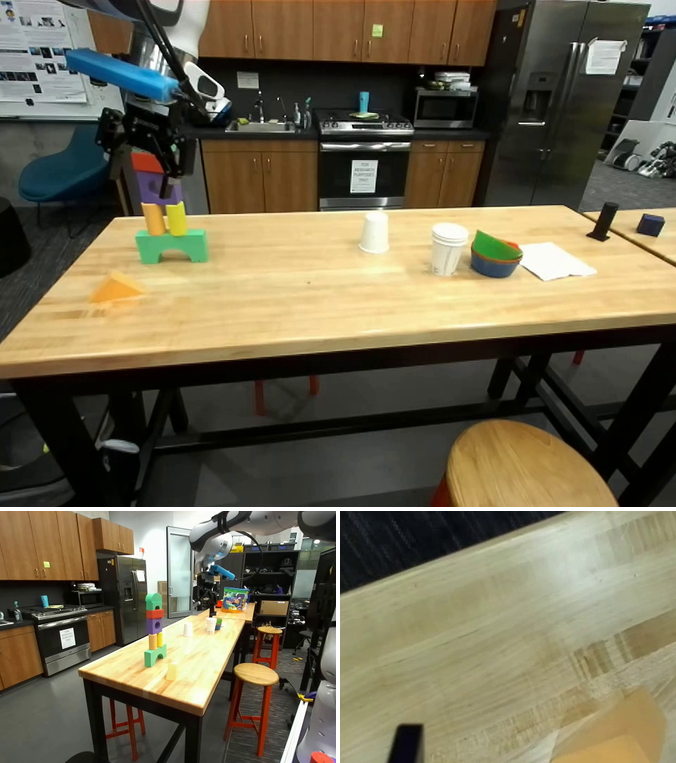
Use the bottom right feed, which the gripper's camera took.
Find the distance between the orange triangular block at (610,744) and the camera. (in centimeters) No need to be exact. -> It's 42 centimeters away.
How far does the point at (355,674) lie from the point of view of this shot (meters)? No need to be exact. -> 0.41 meters.
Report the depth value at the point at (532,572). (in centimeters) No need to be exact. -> 45 centimeters.
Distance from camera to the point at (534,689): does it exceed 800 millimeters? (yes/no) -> no
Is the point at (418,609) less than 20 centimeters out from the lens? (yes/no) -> no
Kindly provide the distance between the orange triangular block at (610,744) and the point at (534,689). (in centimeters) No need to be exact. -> Estimated: 7 centimeters.
